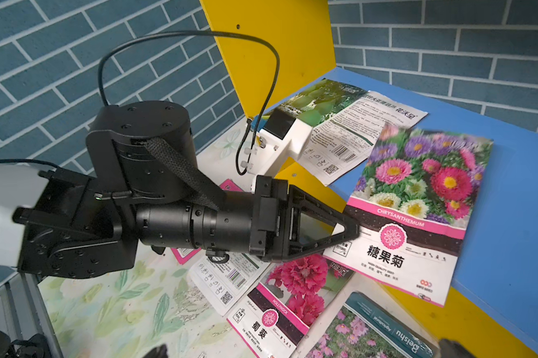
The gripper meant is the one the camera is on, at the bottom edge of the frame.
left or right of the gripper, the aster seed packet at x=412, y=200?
right
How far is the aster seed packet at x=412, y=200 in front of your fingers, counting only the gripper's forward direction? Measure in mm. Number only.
186
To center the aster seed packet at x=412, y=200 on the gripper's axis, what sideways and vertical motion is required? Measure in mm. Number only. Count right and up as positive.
(114, -40)
